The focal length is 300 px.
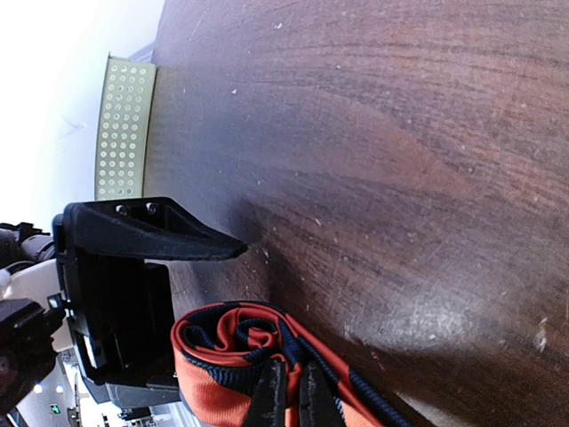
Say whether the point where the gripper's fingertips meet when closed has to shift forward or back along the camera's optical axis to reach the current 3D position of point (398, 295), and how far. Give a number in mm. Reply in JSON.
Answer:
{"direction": "back", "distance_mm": 21}

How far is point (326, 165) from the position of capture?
0.306 feet

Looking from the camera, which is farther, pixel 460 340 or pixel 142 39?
pixel 142 39

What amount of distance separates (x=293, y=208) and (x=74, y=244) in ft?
0.340

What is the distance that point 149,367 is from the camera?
0.451 feet

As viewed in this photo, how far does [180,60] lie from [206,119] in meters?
0.137

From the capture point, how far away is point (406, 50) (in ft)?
0.218

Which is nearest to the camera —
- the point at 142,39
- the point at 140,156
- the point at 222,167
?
the point at 222,167

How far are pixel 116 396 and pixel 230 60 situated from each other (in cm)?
19.6

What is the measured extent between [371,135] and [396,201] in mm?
20

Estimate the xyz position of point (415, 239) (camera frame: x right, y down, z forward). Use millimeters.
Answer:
(30, 7, 67)

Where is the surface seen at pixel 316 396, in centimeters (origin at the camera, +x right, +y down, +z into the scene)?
(0.7, 4.8, 6.9)

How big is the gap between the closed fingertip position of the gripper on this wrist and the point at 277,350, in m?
0.010

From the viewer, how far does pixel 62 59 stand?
1.481ft

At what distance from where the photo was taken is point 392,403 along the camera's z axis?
0.226 ft

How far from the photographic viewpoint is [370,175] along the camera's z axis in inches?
3.10

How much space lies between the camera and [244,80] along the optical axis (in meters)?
0.143

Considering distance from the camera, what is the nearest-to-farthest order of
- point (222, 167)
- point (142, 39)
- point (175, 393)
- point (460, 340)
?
point (460, 340), point (175, 393), point (222, 167), point (142, 39)

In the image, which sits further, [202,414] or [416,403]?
[202,414]

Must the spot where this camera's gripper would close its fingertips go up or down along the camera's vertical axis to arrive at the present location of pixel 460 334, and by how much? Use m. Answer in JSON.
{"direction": "up", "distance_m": 0.027}

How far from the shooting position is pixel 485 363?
49mm

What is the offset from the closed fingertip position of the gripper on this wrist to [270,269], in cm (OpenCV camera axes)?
(-0.9, -3.1, 2.9)

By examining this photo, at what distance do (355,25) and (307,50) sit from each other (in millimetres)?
25

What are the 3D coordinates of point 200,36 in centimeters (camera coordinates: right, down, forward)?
(-7.5, -14.8, 21.8)

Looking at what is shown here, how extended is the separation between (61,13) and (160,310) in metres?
0.664

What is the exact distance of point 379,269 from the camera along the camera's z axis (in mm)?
76
